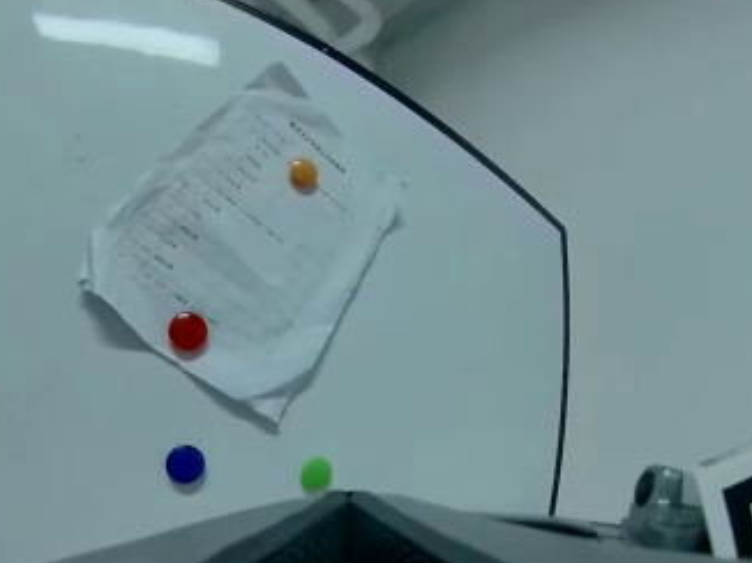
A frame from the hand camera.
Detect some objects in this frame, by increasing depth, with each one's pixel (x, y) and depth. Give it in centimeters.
- blue round magnet: [185, 464]; 23.5 cm
- red round magnet: [188, 331]; 25.2 cm
- green round magnet: [314, 476]; 29.4 cm
- white paper sheet: [266, 220]; 30.6 cm
- orange round magnet: [303, 171]; 32.5 cm

